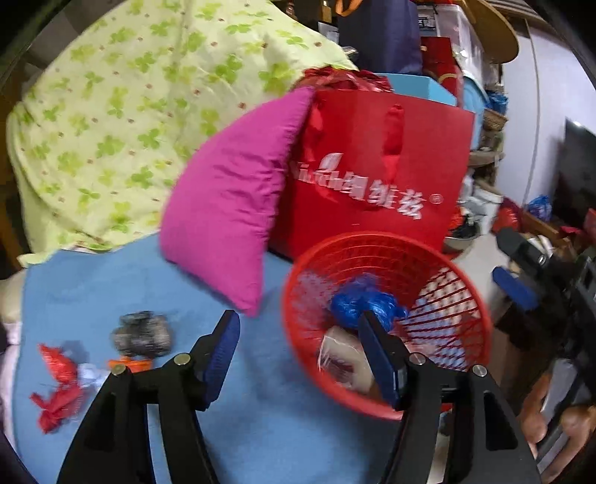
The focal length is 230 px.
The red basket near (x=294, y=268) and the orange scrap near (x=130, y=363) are 28.2 centimetres apart.
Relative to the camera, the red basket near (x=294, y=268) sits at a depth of 24.0 centimetres.
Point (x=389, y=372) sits 7.2 centimetres from the camera.
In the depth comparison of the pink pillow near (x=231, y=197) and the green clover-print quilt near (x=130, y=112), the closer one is the pink pillow.
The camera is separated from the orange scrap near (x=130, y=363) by 24.2 centimetres.
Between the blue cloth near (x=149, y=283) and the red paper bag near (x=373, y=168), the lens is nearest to the red paper bag.
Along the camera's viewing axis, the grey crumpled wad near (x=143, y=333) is 26.3 centimetres out.
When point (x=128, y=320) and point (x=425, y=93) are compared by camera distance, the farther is point (x=425, y=93).
